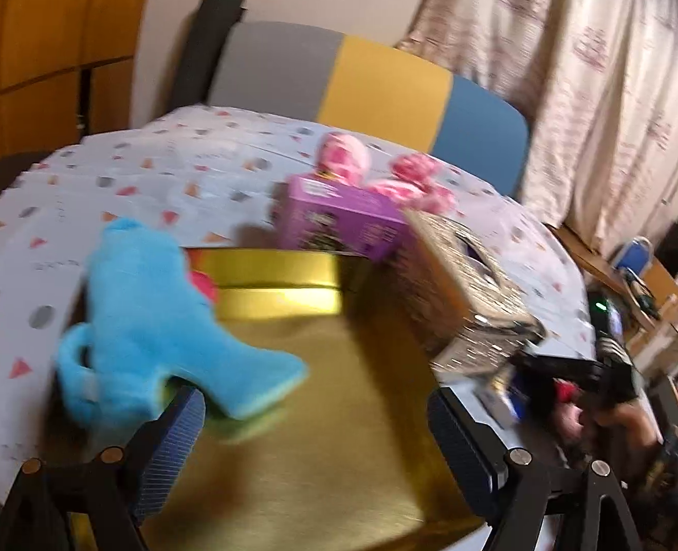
**Where in the image do you see the gold box lid, and how far from the camera (in metres)?**
(297, 437), 0.213 meters

**distance camera the blue plush toy near (148, 324)
I need it in metres.**
0.166

**Find a purple box. Give the pixel, then the depth in metres.**
(339, 221), 0.298 meters

**Let me know the depth of the surface at (498, 144). I need it in metres.**
0.956

**In this picture, how far from the camera is the surface at (156, 88) (metres)?**
1.047

